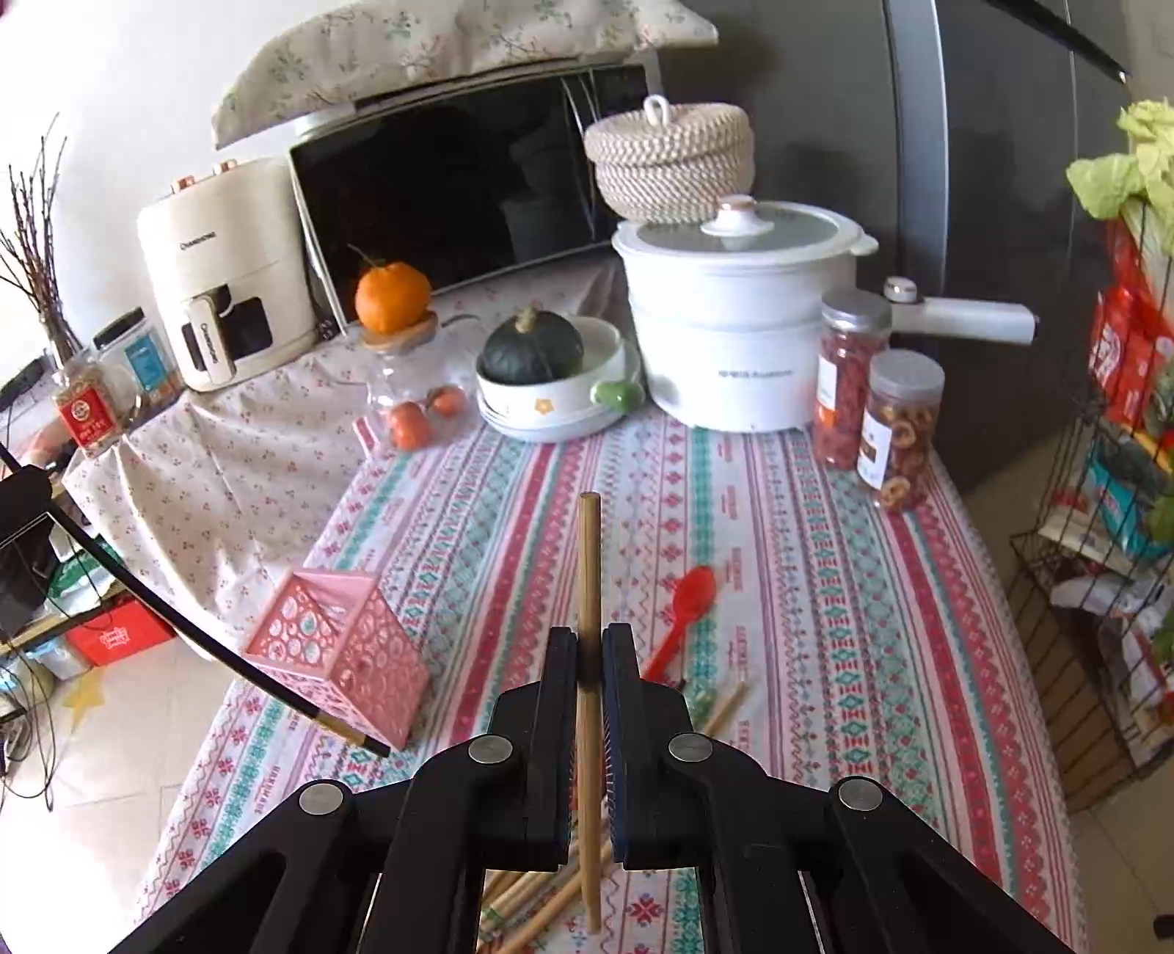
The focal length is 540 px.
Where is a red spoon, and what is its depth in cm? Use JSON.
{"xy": [695, 591], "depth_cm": 37.0}
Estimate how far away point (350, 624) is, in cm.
27.5
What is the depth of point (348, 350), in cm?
67.4
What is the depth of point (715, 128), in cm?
40.1
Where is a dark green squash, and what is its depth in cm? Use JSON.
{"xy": [536, 346], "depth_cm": 51.1}
